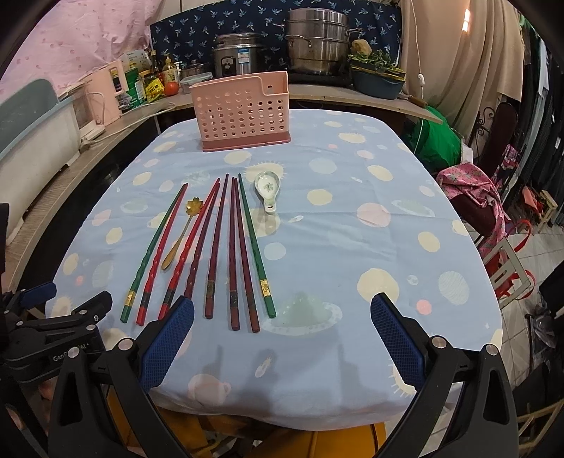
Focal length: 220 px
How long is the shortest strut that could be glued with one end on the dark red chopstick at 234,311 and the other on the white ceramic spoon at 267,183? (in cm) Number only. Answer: 3.0
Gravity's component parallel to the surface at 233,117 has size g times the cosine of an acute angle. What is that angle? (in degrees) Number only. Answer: 0
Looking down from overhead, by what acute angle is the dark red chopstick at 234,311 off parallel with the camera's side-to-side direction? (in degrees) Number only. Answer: 81
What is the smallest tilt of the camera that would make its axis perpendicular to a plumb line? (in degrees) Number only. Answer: 48
